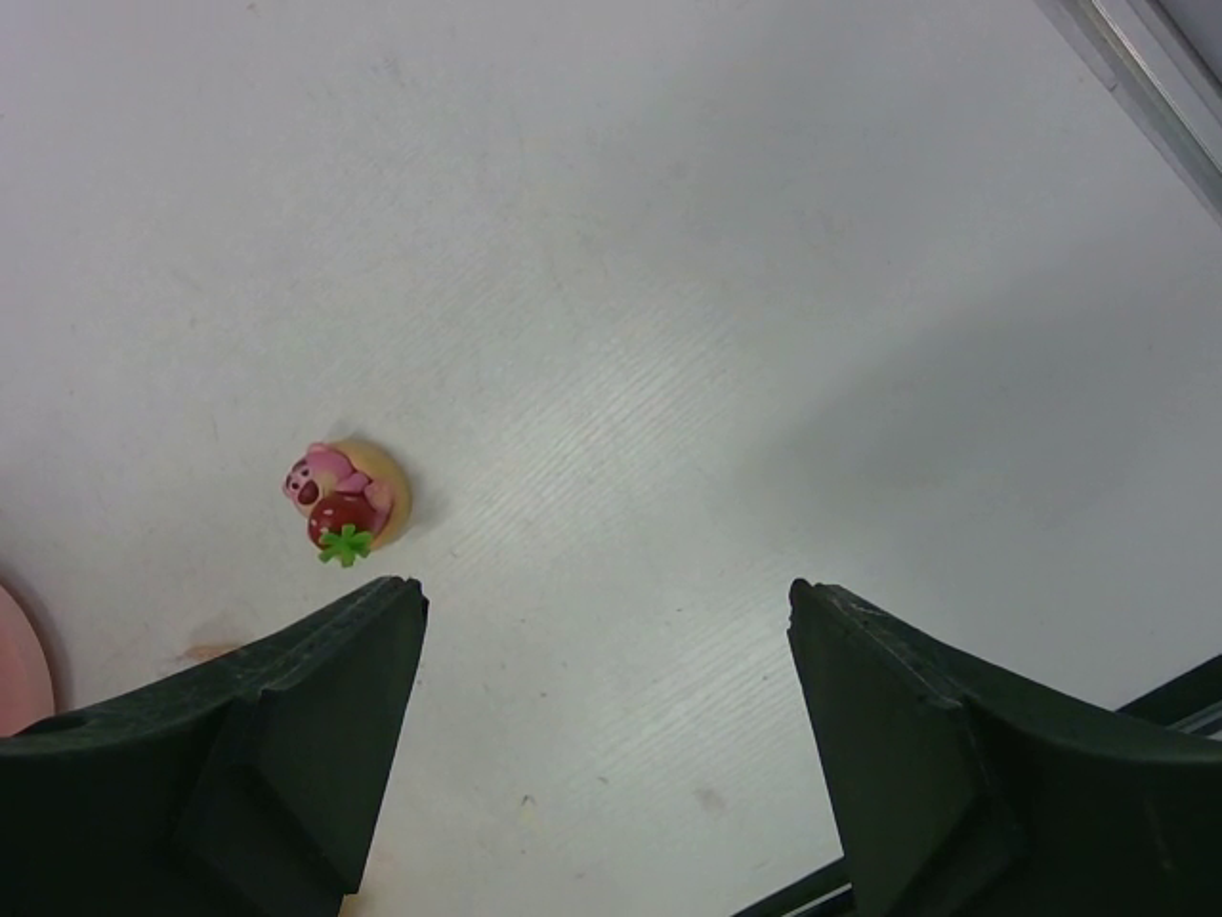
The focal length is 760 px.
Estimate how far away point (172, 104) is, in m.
0.411
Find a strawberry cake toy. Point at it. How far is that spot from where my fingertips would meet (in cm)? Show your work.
Where the fingertips would meet: pixel (592, 551), depth: about 14.9 cm
Strawberry cake toy: pixel (346, 486), depth: about 37.2 cm
Ahead = object depth - fingertip depth = 37.2 - 14.9 = 22.3 cm
Right of the fingertips: about -12.6 cm
Down from the fingertips: about -0.4 cm
Straight-line distance = sqrt(ahead^2 + right^2 + down^2) = sqrt(22.3^2 + (-12.6)^2 + (-0.4)^2) = 25.6 cm
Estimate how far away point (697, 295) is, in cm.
35.4
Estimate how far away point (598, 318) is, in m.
0.366
